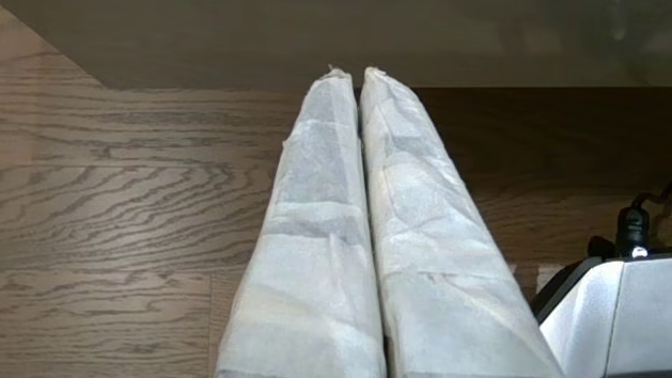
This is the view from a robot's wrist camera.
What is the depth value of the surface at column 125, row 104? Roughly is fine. 87cm
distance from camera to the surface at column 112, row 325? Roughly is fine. 83cm
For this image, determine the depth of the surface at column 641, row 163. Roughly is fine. 86cm
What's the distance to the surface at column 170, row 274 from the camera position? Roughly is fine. 84cm
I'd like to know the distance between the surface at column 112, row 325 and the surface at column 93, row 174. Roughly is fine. 19cm
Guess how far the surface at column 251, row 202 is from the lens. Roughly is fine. 85cm
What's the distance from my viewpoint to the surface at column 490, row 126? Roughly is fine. 87cm
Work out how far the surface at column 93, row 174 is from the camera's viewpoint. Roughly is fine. 86cm
